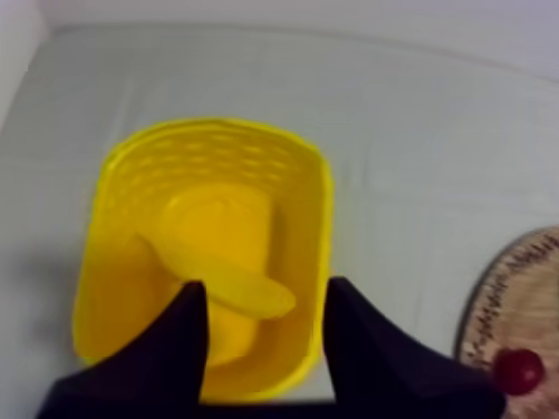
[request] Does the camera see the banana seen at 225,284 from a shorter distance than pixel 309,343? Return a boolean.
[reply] false
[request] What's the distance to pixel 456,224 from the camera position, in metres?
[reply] 0.466
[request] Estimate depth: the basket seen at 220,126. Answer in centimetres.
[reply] 35.9
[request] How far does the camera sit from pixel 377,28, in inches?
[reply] 20.5
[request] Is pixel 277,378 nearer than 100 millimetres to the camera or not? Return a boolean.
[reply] false
